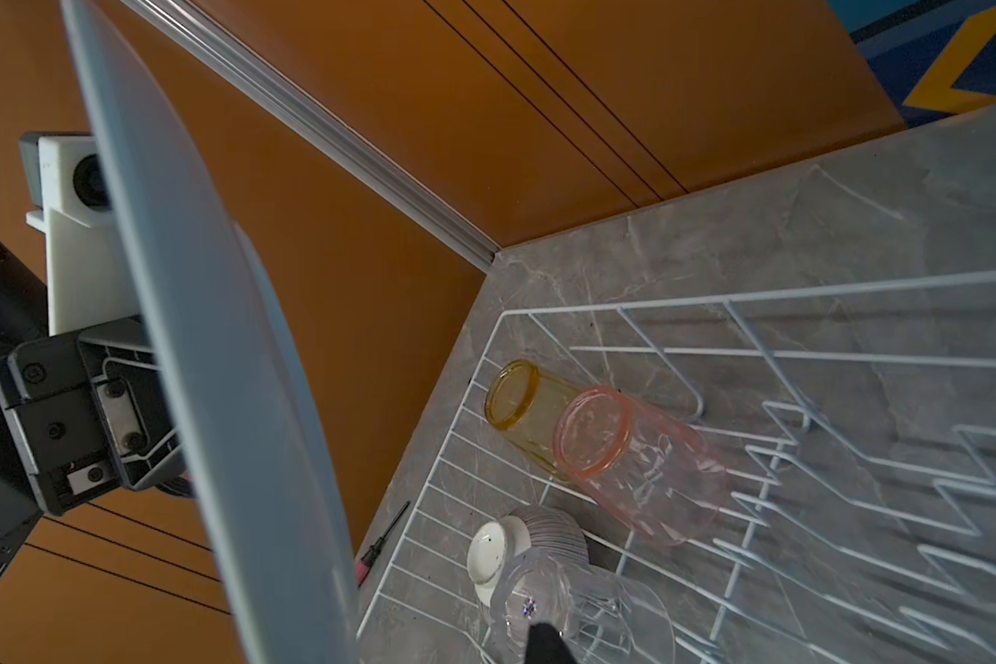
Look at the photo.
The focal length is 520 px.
Q: Planning a pinch grasp on the pink tumbler at pixel (644,466): how wide is it?
[A] 5 centimeters [B] 3 centimeters [C] 2 centimeters [D] 7 centimeters
A: [D] 7 centimeters
Q: How far from the camera would you say the pink tumbler at pixel (644,466) is?
[A] 22 centimeters [B] 33 centimeters
A: [B] 33 centimeters
